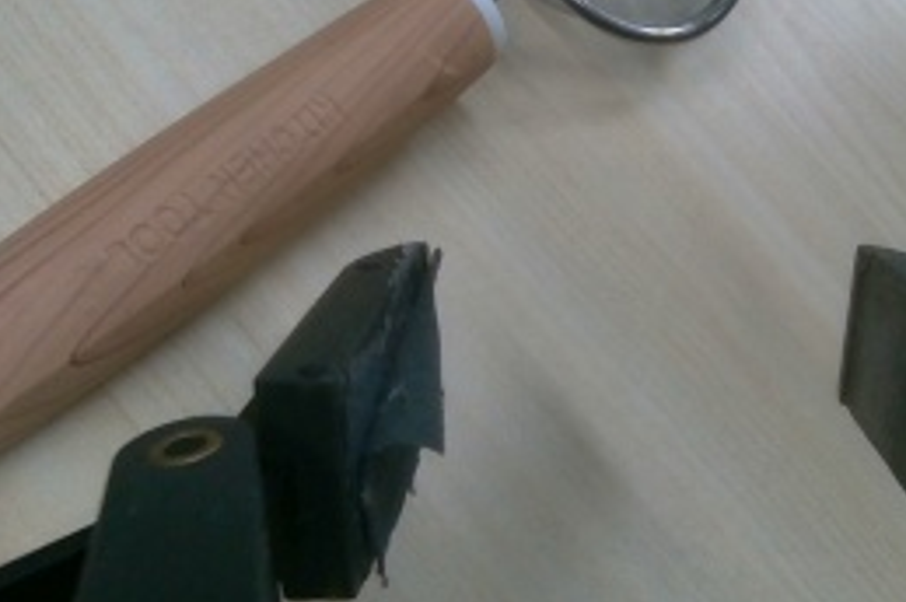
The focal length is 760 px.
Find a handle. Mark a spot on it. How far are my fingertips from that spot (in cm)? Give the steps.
Where the fingertips would meet: pixel (628, 303), depth ≈ 11.2 cm
Handle: pixel (141, 246), depth ≈ 11.6 cm
Forward = object depth - fingertip depth = 11.6 - 11.2 = 0.4 cm
Right of the fingertips ≈ -7.5 cm
Down from the fingertips ≈ -0.8 cm
Straight-line distance = sqrt(forward^2 + right^2 + down^2) = sqrt(0.4^2 + (-7.5)^2 + (-0.8)^2) = 7.6 cm
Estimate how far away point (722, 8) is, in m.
0.19
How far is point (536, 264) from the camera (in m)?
0.16
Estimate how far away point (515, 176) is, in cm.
16.2
